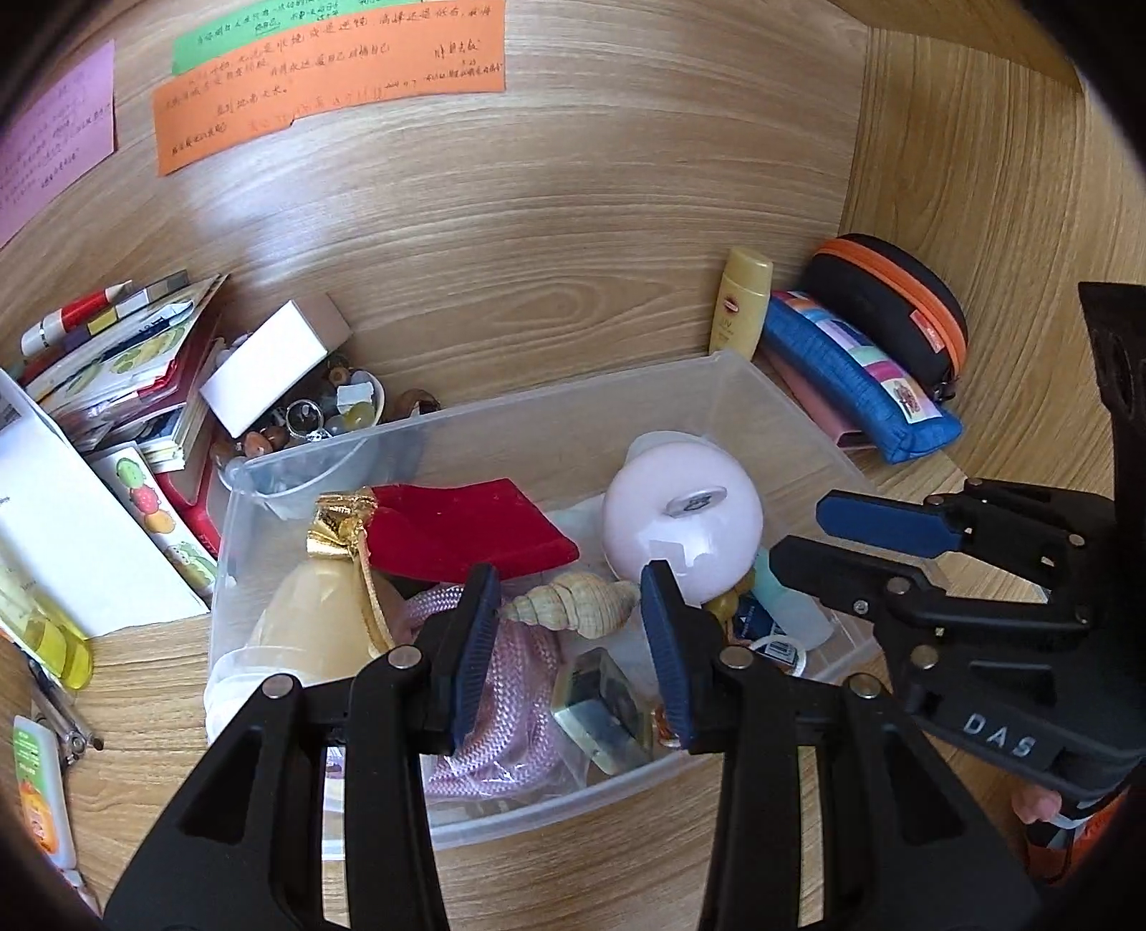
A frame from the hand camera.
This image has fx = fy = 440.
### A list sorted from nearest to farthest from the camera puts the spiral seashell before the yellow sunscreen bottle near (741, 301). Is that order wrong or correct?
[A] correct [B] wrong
A

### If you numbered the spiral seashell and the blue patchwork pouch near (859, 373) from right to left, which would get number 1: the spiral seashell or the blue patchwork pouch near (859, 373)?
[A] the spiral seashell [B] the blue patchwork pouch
B

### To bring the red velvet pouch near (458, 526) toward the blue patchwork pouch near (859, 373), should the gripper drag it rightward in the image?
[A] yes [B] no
A

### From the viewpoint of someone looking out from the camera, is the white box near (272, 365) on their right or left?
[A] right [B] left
B

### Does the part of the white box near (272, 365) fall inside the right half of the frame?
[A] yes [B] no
B

